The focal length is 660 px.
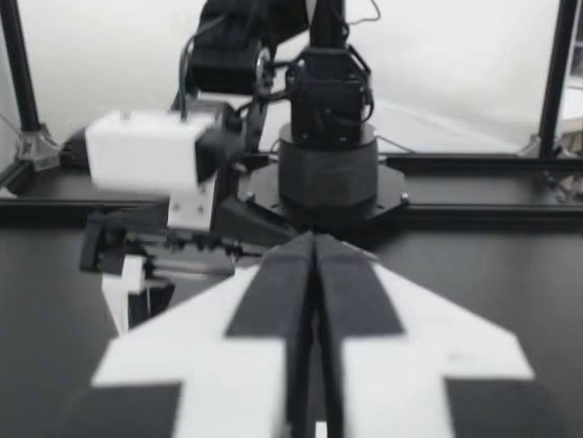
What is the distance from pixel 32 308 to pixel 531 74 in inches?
27.33

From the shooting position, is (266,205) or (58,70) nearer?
(266,205)

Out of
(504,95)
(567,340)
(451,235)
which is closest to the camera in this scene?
(567,340)

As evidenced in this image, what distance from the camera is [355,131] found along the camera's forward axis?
694 millimetres

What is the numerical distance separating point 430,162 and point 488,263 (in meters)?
0.251

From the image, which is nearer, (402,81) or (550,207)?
(550,207)

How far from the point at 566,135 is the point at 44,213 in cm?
73.5

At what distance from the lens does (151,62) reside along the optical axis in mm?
924

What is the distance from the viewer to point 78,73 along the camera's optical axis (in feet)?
3.040

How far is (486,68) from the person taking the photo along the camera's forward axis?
90.0cm

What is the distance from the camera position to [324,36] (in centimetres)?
63.2

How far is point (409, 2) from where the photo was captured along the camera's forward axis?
873mm

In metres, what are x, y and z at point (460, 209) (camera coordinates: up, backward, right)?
(0.011, -0.763, 0.199)

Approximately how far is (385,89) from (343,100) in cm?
30.3

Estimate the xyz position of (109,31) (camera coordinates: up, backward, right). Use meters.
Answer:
(0.255, -0.901, -0.247)

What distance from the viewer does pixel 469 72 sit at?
908 millimetres

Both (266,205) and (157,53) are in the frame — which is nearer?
(266,205)

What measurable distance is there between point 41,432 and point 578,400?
409mm

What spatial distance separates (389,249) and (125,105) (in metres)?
0.467

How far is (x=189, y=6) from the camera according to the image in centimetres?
88.9

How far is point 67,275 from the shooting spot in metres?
0.680

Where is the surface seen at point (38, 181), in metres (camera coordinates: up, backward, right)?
(0.051, -0.890, -0.338)

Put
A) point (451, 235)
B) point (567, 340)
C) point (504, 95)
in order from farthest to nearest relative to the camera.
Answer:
point (504, 95) > point (451, 235) > point (567, 340)
